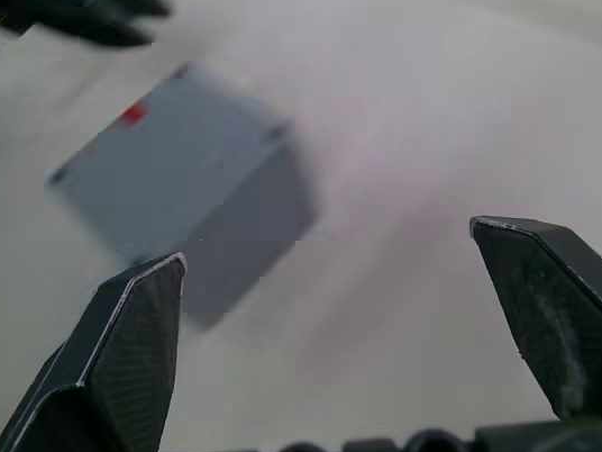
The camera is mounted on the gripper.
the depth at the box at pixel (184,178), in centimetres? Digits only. 15.6
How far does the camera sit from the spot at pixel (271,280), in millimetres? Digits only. 190
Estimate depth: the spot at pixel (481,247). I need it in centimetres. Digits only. 10.3
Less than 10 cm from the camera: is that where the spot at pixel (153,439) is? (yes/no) Yes
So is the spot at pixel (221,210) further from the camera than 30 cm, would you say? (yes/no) No
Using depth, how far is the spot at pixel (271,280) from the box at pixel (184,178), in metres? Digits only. 0.060
